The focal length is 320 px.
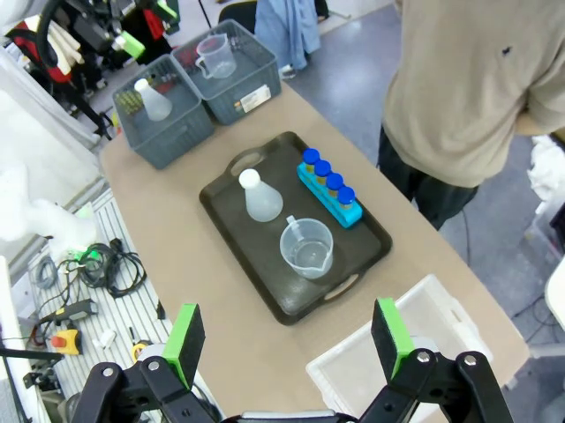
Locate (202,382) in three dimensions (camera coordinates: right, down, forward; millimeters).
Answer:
(-209, 431, 739)

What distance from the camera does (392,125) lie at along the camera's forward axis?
75.5 centimetres

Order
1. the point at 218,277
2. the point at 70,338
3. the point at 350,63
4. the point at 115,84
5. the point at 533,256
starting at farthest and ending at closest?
the point at 115,84 > the point at 350,63 > the point at 533,256 > the point at 70,338 > the point at 218,277

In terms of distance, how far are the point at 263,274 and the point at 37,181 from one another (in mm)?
1890

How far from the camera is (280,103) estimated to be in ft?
2.830

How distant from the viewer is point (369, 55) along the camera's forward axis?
2123 millimetres

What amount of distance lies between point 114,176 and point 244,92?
471 mm

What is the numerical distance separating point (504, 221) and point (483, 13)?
4.887ft

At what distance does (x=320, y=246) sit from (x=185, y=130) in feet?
1.479

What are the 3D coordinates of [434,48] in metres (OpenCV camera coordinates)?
(0.273, -0.305, 0.480)

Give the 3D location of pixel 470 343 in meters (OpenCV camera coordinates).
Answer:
(0.356, 0.241, 0.505)

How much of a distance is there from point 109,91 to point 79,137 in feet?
2.438

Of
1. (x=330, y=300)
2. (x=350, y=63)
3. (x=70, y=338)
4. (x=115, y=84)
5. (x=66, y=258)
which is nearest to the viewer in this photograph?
(x=330, y=300)

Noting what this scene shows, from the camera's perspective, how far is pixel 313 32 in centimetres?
182.3

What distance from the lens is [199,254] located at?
0.734 metres

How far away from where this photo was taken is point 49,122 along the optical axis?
1.589m

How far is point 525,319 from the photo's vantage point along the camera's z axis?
1255mm

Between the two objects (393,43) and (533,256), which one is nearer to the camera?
(533,256)

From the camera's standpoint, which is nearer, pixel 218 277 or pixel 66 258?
pixel 218 277

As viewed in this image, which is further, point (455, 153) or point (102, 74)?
point (102, 74)

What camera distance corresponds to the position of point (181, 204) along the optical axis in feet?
2.609

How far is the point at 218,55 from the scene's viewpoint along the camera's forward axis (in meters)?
0.839

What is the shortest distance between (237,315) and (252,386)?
158 mm
